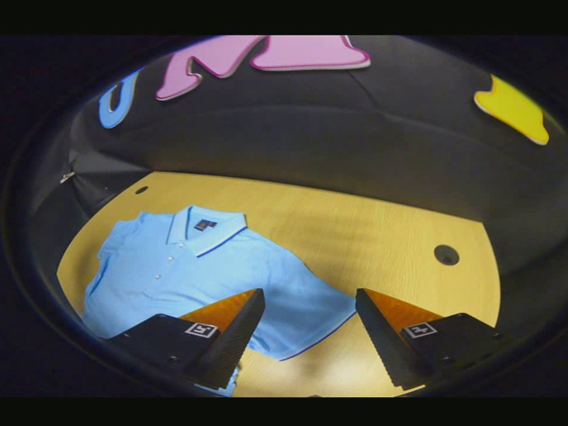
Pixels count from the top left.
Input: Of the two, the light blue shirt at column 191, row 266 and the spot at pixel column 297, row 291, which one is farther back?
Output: the light blue shirt at column 191, row 266
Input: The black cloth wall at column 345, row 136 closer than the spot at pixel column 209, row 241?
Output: yes
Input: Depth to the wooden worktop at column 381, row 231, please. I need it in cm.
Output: 33.6cm
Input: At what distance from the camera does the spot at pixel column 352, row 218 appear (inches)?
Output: 14.5in
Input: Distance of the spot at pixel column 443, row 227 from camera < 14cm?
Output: no
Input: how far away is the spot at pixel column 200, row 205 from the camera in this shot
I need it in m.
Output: 0.451m
